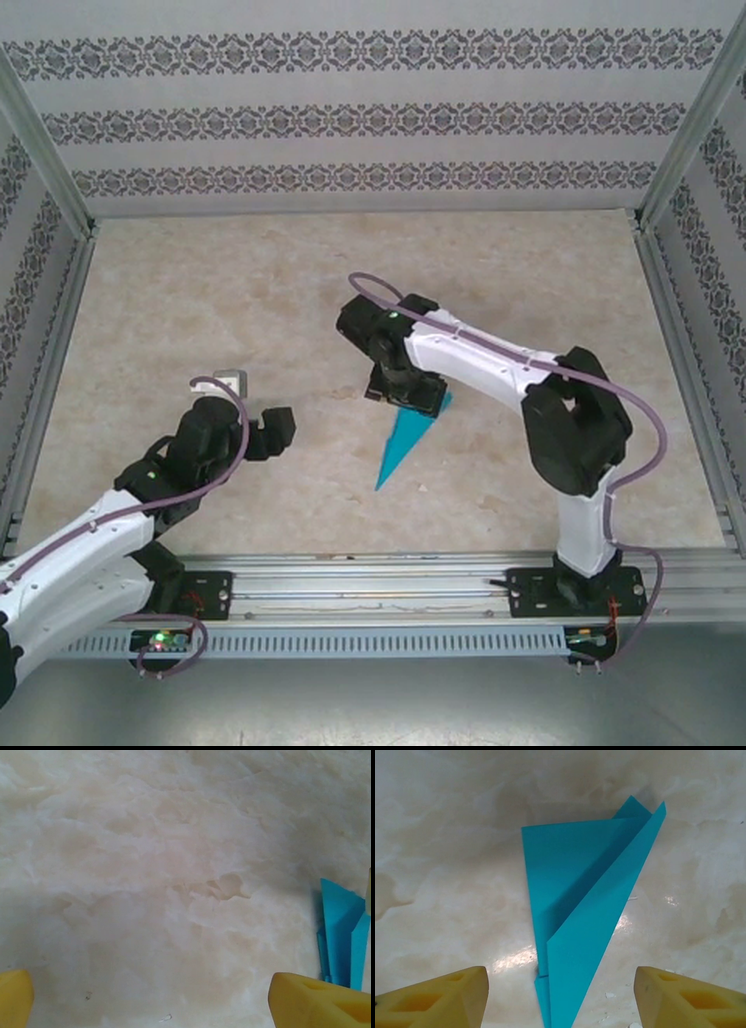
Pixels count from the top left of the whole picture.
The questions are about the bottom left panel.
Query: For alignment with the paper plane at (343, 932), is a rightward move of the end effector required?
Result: yes
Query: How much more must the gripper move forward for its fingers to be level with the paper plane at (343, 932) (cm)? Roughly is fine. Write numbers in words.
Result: fifteen centimetres
